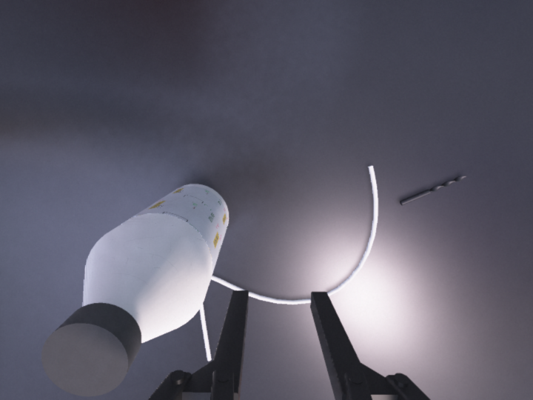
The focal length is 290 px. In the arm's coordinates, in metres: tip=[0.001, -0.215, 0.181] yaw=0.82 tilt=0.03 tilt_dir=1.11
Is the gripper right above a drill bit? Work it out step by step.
Drill bit: at (430, 190)
Where the gripper would land: (267, 222)
Gap right in the picture ≈ 0.165 m
Gap up in the picture ≈ 0.037 m
Picture right, in the arm's axes = (cos(yaw), sin(yaw)) = (cos(0.82), sin(0.82)) = (0.682, 0.731)
Picture up, in the arm's axes = (-sin(yaw), cos(yaw)) = (-0.731, 0.682)
Move = gap right × picture right + gap up × picture up = 0.165 × (0.682, 0.731) + 0.037 × (-0.731, 0.682) = (0.085, 0.146) m
Goal = tip + move = (0.001, -0.215) + (0.085, 0.146) = (0.086, -0.069) m
Distance to move = √(0.085² + 0.146²) = 0.169 m
Lined up (within 0.02 m)? 0.169 ≥ 0.02, so no
